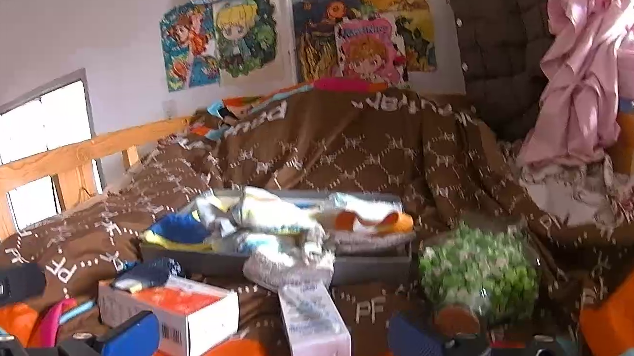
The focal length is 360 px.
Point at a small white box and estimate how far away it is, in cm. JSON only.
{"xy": [316, 329], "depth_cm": 30.5}
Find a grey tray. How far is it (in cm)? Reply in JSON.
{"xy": [386, 268], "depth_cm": 38.1}
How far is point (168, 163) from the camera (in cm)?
82.6
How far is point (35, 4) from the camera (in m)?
1.405
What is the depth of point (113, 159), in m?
1.551
